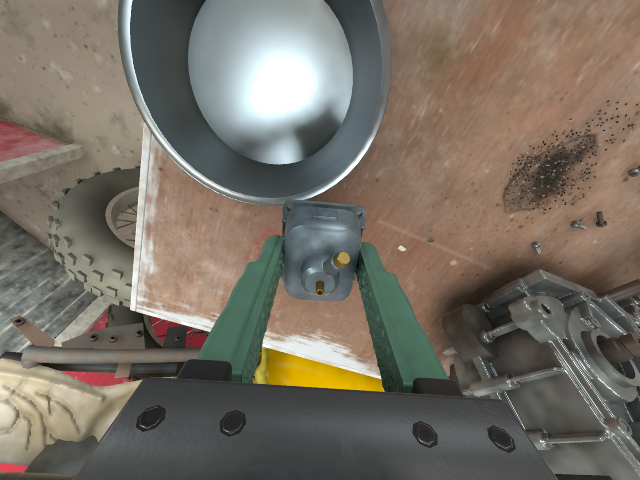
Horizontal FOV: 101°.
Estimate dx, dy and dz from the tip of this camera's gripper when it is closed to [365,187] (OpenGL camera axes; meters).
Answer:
(0.041, 0.054, -0.072)

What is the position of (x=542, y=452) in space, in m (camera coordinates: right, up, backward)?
(0.181, -0.173, -0.215)

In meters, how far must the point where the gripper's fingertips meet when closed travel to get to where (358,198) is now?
0.096

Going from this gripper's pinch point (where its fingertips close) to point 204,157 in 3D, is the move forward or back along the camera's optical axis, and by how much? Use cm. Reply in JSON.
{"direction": "forward", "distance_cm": 3.0}

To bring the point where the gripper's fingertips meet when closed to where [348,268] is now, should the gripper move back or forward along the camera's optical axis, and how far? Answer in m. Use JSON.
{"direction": "back", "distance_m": 0.018}

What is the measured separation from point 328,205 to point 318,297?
0.056m

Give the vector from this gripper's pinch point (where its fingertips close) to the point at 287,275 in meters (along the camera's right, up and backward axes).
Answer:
(-0.019, -0.014, 0.014)

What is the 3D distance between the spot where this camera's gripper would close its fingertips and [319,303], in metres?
0.162

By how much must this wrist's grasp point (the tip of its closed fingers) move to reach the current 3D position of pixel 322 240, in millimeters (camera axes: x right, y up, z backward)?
(1, 7, 28)

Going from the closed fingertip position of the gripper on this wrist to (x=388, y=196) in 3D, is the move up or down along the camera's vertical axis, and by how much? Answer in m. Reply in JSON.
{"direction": "up", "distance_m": 0.047}

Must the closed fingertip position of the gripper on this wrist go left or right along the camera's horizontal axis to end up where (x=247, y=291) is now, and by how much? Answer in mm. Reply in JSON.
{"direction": "left", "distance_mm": 29}

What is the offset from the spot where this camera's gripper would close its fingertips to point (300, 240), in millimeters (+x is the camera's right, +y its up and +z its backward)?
(-11, 7, 27)

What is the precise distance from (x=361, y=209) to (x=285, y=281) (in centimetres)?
6.2

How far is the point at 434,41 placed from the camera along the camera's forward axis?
18.4 cm

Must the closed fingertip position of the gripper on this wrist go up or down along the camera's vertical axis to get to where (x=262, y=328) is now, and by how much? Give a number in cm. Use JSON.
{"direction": "down", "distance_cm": 2.7}

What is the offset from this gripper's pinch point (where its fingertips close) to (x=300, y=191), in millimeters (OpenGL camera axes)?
(-15, 43, -29)

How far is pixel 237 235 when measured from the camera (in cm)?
26.8

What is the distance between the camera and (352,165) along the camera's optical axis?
183 mm

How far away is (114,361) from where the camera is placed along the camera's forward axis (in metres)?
0.456

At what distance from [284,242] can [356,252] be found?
0.041 metres
